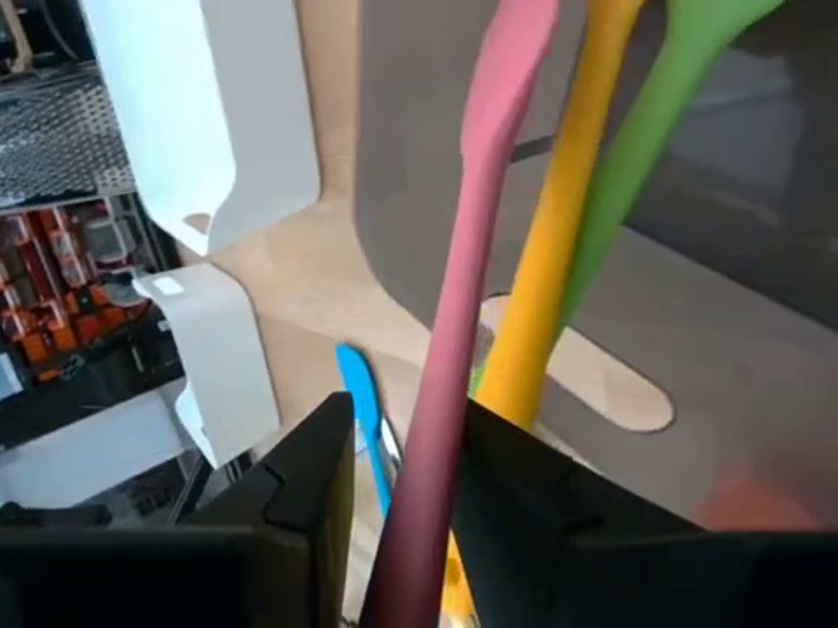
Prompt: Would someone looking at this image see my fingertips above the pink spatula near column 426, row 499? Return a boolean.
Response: True.

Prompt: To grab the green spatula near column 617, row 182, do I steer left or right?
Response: Right.

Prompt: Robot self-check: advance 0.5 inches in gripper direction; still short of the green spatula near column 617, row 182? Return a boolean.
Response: True

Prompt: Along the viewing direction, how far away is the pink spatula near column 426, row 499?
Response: Approximately 3.0 inches.

